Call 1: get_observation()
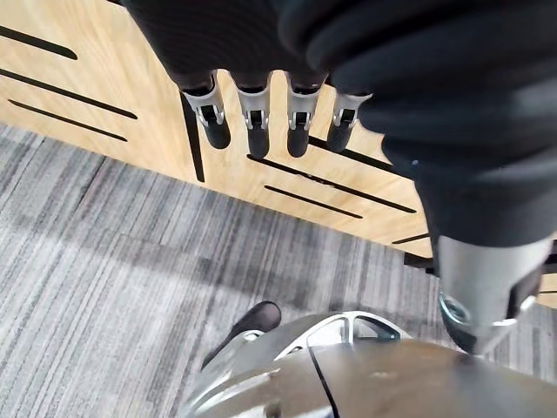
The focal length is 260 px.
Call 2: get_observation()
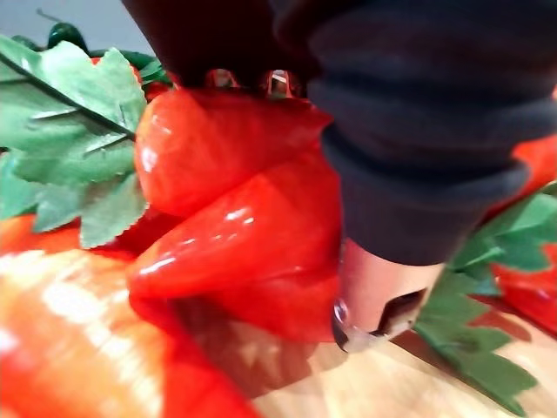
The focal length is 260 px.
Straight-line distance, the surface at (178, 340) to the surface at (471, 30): 0.132 m.
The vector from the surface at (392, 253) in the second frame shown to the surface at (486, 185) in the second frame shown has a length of 0.024 m.
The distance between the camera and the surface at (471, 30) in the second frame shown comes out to 0.036 m.
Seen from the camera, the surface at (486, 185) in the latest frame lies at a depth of 0.053 m.
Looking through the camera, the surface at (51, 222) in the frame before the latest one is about 0.593 m away.
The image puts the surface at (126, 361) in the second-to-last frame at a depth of 0.557 m.
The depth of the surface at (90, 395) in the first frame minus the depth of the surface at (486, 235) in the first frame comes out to 0.466 m.
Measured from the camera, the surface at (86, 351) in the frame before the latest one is 0.547 m away.
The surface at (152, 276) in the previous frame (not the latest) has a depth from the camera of 0.609 m.
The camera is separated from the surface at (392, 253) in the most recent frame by 0.065 m.
